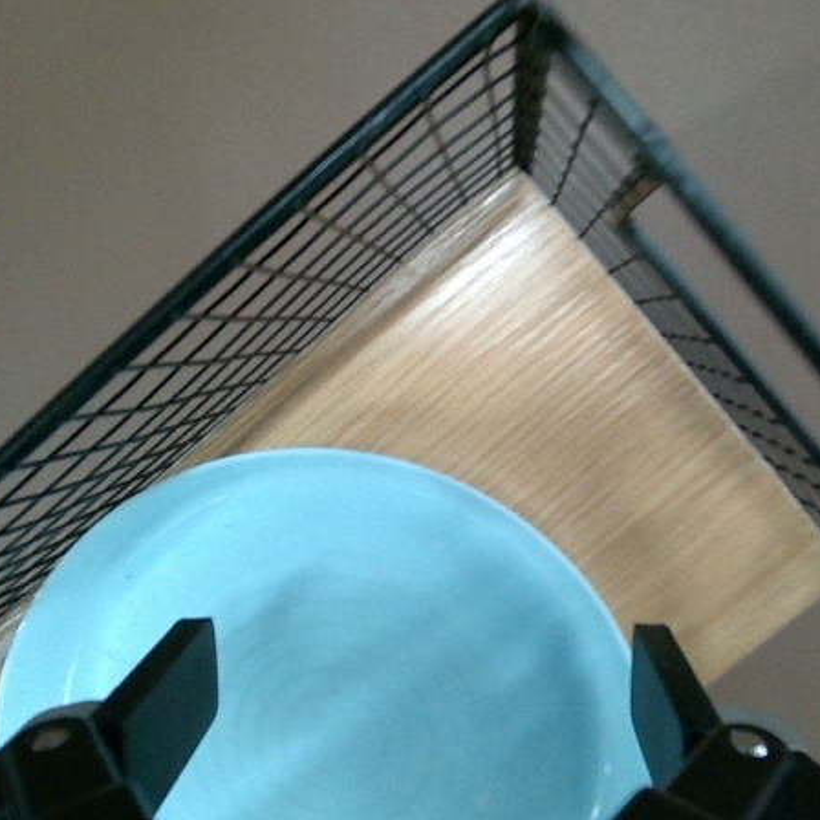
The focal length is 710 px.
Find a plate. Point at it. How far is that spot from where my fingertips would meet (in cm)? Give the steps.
Where the fingertips would meet: pixel (431, 641), depth ≈ 16.4 cm
Plate: pixel (423, 663), depth ≈ 20.5 cm
Ahead = object depth - fingertip depth = 20.5 - 16.4 = 4.1 cm
Right of the fingertips ≈ -0.5 cm
Down from the fingertips ≈ 2.2 cm
Distance = sqrt(ahead^2 + right^2 + down^2) = sqrt(4.1^2 + (-0.5)^2 + 2.2^2) = 4.7 cm
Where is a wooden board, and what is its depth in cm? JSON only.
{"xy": [500, 366], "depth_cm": 20.6}
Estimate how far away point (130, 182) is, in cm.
36.1
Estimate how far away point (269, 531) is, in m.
0.20
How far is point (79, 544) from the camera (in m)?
0.19
